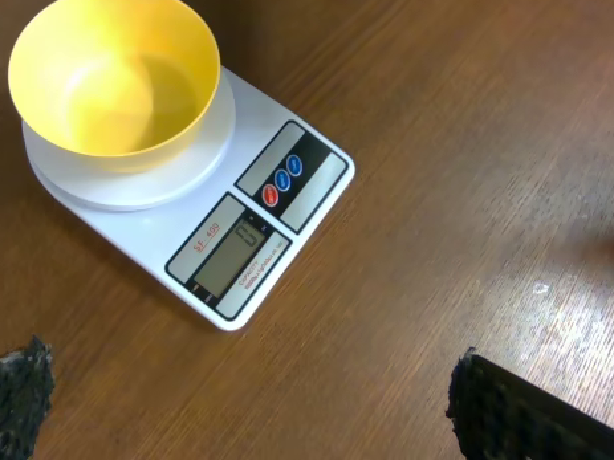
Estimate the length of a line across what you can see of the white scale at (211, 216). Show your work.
True span ≈ 15.1 cm
Edges: (116, 246), (243, 81)
Span in pixels = sqrt((243 - 116)^2 + (246 - 81)^2) = 208 px
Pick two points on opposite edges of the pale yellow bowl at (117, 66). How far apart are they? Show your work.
True span ≈ 11.5 cm
Edges: (24, 30), (205, 111)
Span in pixels = sqrt((205 - 24)^2 + (111 - 30)^2) = 198 px
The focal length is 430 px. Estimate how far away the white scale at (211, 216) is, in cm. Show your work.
Depth = focal length * true span / span in pixels = 430 * 15.1 / 208 = 31.2 cm
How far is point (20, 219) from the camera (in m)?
0.302
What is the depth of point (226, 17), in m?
0.371
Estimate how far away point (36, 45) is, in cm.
25.6
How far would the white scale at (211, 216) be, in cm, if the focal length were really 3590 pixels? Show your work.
Depth = focal length * true span / span in pixels = 3590 * 15.1 / 208 = 260.6 cm
